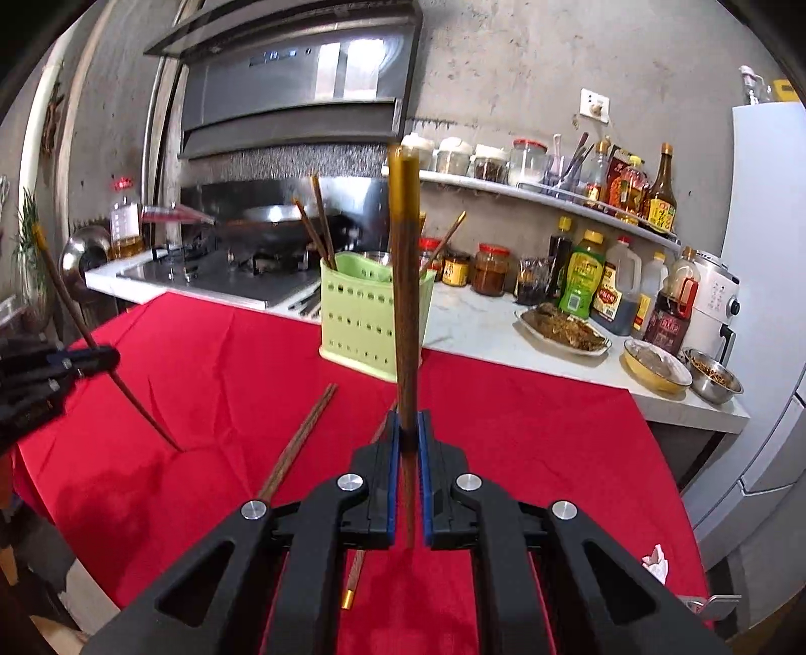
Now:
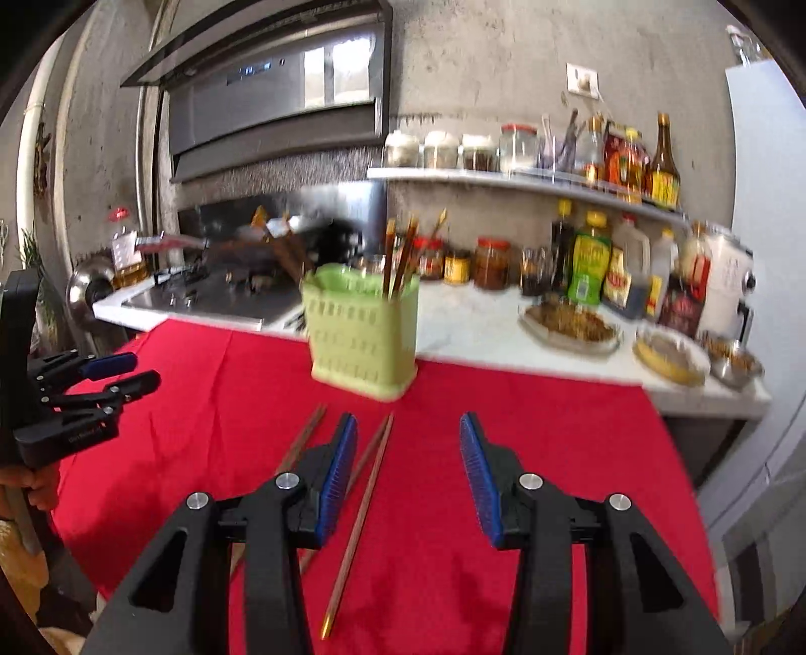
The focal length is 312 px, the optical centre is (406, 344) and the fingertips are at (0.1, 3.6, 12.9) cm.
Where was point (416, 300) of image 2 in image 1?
[431, 289]
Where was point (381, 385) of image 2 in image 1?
[390, 369]
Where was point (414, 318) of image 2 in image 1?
[427, 308]
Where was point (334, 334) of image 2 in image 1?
[348, 317]
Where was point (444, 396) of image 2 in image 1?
[448, 385]
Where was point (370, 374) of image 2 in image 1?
[380, 357]
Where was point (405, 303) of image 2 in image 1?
[422, 291]
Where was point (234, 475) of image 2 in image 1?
[243, 449]
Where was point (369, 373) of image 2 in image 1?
[379, 357]
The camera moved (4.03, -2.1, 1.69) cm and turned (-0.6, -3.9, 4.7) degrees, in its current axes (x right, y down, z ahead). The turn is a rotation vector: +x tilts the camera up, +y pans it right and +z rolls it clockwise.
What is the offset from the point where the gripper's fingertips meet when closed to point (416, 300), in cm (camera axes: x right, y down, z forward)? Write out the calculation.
In image 1: (431, 289)
Lens distortion: small
Without the rotation = (431, 289) rotated by (0.6, 3.9, -4.7) degrees = (448, 282)
Shift in x = 448 - 416 = 32 px
Pixels from centre = 448 - 406 = 42 px
Depth = (focal length * move right - pixels from centre * move ahead) / shift = (312 * 4.03 - 42 * 1.69) / 32 = (1257.36 - 70.98) / 32 = 1186.38 / 32 = 37.1 cm
Right of the camera ~ 1.1 cm
Down from the camera ~ -5.4 cm
From the fingertips = (right, down, depth) - fingertips = (1.1, -5.4, 37.1) - (0.1, 3.6, 12.9) = (1.0, -9.0, 24.2) cm
Between the fingers? no
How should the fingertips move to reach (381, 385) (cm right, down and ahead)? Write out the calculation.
In image 1: (390, 369)
Lens distortion: small
Without the rotation = (390, 369) rotated by (0.6, 3.9, -4.7) degrees = (413, 366)
Shift in x = 413 - 381 = 32 px
Pixels from centre = 413 - 406 = 7 px
Depth = (focal length * move right - pixels from centre * move ahead) / shift = (312 * 4.03 - 7 * 1.69) / 32 = (1257.36 - 11.83) / 32 = 1245.53 / 32 = 38.9 cm
Right of the camera ~ -3.3 cm
Down from the camera ~ 5.2 cm
From the fingertips = (right, down, depth) - fingertips = (-3.3, 5.2, 38.9) - (0.1, 3.6, 12.9) = (-3.4, 1.6, 26.0) cm
Between the fingers? no
